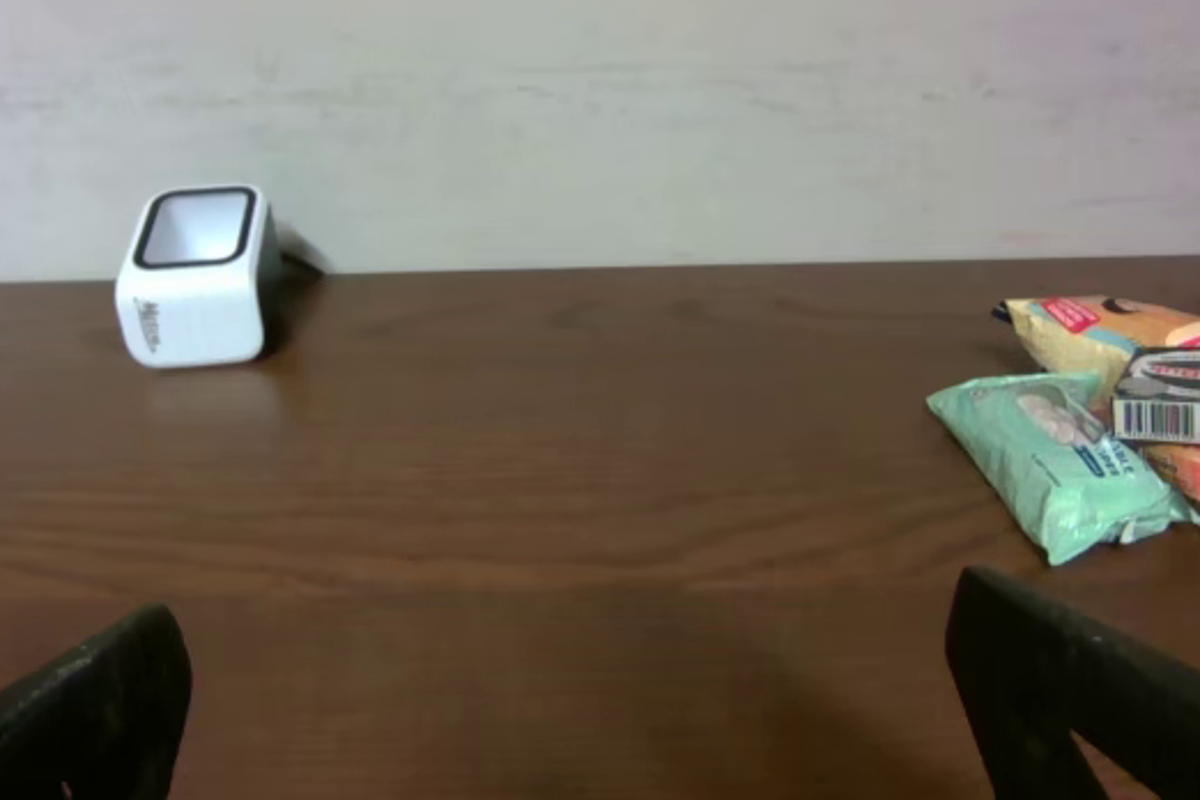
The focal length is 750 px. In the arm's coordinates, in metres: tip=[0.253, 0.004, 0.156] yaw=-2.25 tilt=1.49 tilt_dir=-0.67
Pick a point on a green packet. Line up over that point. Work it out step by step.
Green packet: pixel (1088, 497)
Going straight down, the gripper lands: below the picture
Error right in the picture ~ 0.230 m
Error up in the picture ~ 0.192 m
Picture right, in the arm's axes = (cos(yaw), sin(yaw)) = (cos(-2.25), sin(-2.25)) = (-0.628, -0.778)
Picture up, in the arm's axes = (-sin(yaw), cos(yaw)) = (0.778, -0.628)
Move = error right * picture right + error up * picture up = 0.230 * (-0.628, -0.778) + 0.192 * (0.778, -0.628) = (0.005, -0.300) m
Target = tip + move = (0.253, 0.004) + (0.005, -0.300) = (0.258, -0.296) m
Length of the move = sqrt(0.005**2 + (-0.300)**2) = 0.300 m
Lined up before moving (within 0.02 m)? 0.300 >= 0.02, so no
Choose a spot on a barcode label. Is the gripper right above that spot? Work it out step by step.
Barcode label: pixel (1148, 419)
Going straight down, the gripper lands: below the picture
Error right in the picture ~ 0.263 m
Error up in the picture ~ 0.215 m
Picture right, in the arm's axes = (cos(yaw), sin(yaw)) = (cos(-2.25), sin(-2.25)) = (-0.628, -0.778)
Picture up, in the arm's axes = (-sin(yaw), cos(yaw)) = (0.778, -0.628)
Move = error right * picture right + error up * picture up = 0.263 * (-0.628, -0.778) + 0.215 * (0.778, -0.628) = (0.002, -0.340) m
Target = tip + move = (0.253, 0.004) + (0.002, -0.340) = (0.255, -0.336) m
Length of the move = sqrt(0.002**2 + (-0.340)**2) = 0.340 m
Lined up (within 0.02 m)? 0.340 >= 0.02, so no
